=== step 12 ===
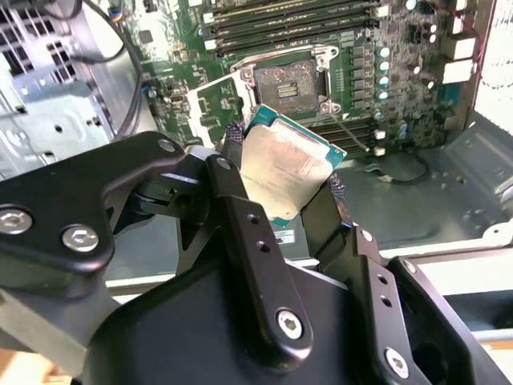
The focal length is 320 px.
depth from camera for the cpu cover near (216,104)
about 0.326m
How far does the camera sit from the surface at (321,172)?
about 0.143m
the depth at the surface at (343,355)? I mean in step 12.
about 0.071m
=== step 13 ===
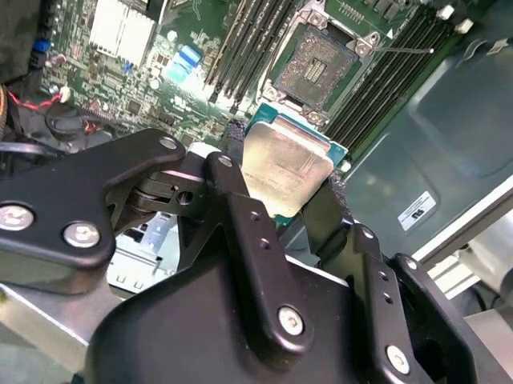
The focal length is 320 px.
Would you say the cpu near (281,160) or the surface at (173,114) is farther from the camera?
the surface at (173,114)
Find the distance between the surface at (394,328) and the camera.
about 0.075m
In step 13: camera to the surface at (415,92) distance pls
about 0.288m
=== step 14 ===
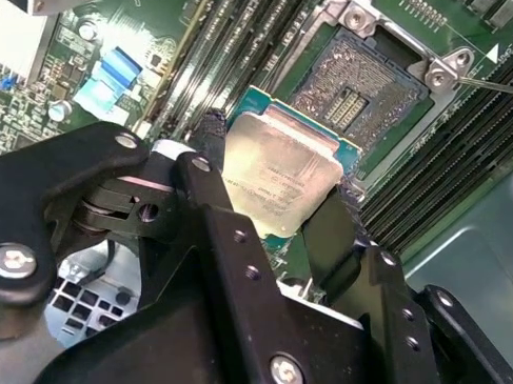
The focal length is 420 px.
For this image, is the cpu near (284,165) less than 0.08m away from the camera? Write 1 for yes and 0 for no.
0
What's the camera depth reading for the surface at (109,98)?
about 0.203m
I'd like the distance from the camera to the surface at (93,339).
about 0.060m
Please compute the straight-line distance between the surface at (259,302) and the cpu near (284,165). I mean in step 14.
about 0.078m
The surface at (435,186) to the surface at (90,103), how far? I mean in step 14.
about 0.180m
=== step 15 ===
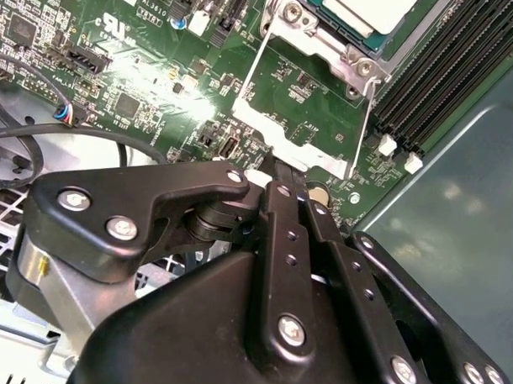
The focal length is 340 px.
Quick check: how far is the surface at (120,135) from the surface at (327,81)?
about 0.116m
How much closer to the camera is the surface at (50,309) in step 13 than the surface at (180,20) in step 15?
0.092m
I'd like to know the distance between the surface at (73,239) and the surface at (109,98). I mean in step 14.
about 0.125m
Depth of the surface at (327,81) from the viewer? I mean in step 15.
about 0.179m
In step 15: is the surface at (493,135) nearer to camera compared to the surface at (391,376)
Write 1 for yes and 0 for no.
0
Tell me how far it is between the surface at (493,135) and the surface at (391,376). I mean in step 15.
about 0.157m
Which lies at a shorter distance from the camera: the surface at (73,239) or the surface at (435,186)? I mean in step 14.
the surface at (73,239)
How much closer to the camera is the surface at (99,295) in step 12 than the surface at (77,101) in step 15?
0.117m
